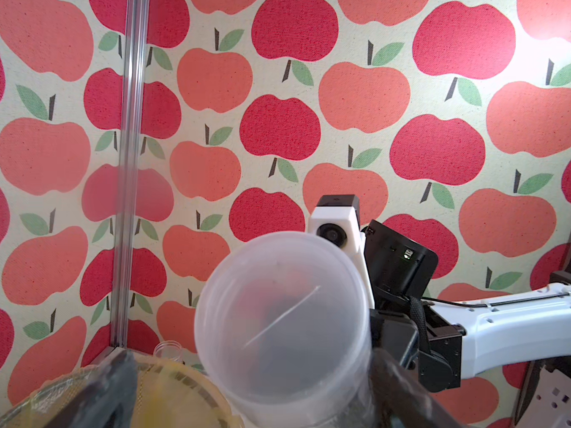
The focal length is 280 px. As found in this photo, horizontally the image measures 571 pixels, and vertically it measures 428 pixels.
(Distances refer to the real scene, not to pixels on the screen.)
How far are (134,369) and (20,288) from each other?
1.886 ft

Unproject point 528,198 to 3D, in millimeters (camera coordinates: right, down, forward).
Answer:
(502, -33, 654)

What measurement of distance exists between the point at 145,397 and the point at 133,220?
49.8cm

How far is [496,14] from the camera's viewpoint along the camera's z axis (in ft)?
1.928

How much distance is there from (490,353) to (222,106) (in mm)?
618

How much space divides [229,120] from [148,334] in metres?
0.600

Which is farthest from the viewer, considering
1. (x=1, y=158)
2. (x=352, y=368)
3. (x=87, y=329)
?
(x=87, y=329)

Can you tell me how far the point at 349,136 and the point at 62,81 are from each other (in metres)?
0.591

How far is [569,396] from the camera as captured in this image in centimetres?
38.1

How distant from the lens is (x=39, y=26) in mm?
426

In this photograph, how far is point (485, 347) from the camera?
0.298m

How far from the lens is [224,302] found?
0.101m

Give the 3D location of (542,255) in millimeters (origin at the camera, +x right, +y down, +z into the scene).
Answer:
(543, 81, 676)

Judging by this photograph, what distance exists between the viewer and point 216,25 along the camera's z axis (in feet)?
2.053

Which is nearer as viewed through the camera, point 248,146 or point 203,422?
point 203,422

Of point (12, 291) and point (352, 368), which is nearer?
point (352, 368)

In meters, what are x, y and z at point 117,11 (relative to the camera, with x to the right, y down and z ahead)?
(-0.381, -0.430, 0.585)

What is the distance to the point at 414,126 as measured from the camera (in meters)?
0.633

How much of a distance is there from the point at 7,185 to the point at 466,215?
0.883 m

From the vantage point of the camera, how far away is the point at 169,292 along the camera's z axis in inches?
29.60

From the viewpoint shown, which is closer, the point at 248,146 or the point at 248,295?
the point at 248,295

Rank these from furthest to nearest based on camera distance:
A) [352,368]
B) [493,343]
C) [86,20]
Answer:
[86,20], [493,343], [352,368]

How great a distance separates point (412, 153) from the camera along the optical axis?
2.112 ft
